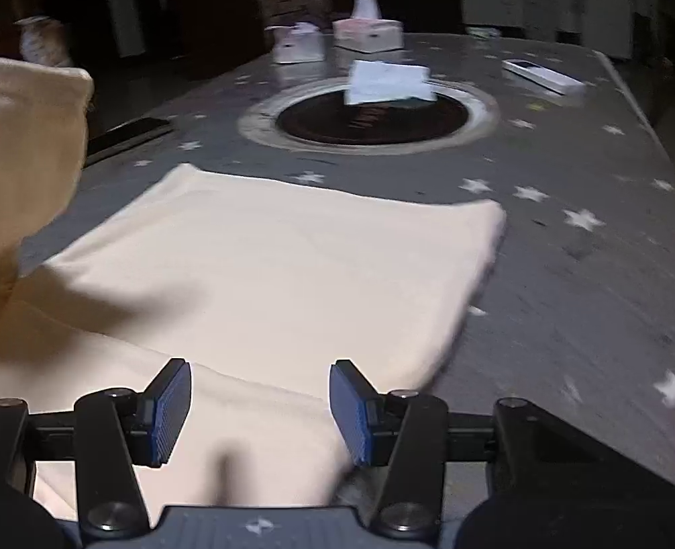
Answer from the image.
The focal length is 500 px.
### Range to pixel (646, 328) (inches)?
It's roughly 10 in from the lens.

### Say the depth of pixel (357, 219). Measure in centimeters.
It's 35 cm away.

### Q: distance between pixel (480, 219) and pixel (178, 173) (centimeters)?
Straight line: 26 cm.

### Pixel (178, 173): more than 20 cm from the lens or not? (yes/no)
Yes.

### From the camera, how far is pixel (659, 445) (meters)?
Somewhere near 0.19 m.

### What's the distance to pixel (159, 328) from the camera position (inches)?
Around 11 in.

